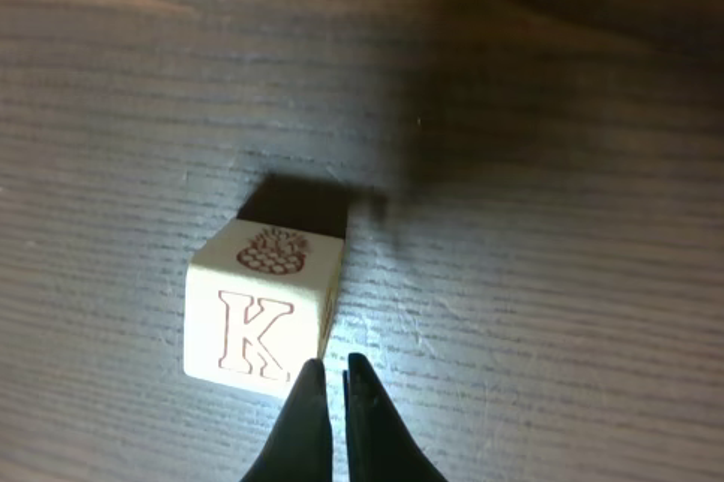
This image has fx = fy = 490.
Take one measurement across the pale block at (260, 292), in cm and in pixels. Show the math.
Actual span: about 3.9 cm
Endpoints: (242, 387), (273, 227)
Apparent span = sqrt((273 - 242)^2 + (387 - 227)^2) = 163 px
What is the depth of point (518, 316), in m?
0.125
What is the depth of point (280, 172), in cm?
12.5
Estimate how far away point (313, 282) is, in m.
0.104
